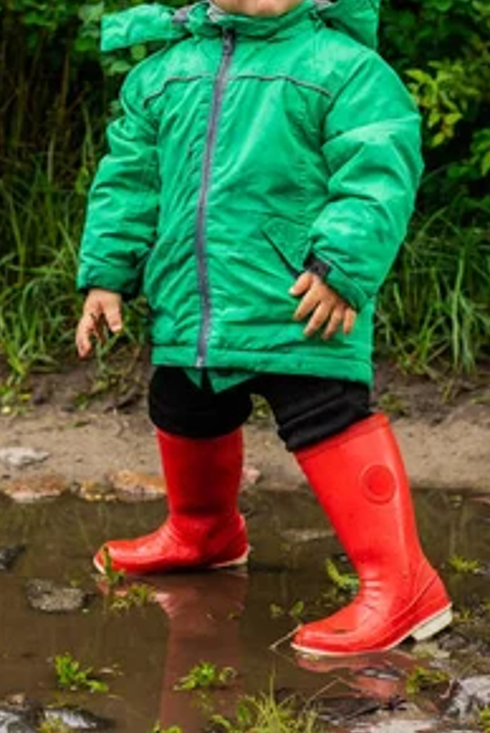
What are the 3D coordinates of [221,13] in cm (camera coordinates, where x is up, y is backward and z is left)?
(68, -364, 5)

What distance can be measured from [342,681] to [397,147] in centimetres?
96

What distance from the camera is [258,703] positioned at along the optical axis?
10.5 ft

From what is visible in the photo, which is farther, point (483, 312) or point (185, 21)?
point (483, 312)

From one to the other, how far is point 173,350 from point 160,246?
0.66ft

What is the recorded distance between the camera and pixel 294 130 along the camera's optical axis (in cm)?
354

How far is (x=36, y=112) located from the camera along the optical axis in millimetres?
5651

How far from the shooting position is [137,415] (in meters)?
5.14

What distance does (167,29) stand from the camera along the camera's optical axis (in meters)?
3.72

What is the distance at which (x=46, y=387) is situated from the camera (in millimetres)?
5262

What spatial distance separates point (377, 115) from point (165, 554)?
106cm

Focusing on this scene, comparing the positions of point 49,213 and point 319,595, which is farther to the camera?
point 49,213

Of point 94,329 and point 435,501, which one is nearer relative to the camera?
point 94,329

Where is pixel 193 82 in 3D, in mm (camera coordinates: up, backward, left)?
(542, -3622, 99)

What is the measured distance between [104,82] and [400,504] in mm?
2382

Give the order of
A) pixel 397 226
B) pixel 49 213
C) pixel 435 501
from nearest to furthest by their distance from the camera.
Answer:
pixel 397 226 < pixel 435 501 < pixel 49 213

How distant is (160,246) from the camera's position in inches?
144

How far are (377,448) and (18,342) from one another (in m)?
2.01

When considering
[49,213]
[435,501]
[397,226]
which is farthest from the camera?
[49,213]

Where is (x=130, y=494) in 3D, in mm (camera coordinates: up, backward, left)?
(-307, -4645, 277)

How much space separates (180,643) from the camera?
3.58 m

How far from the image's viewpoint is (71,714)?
3.20 metres

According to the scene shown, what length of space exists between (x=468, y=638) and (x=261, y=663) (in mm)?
413
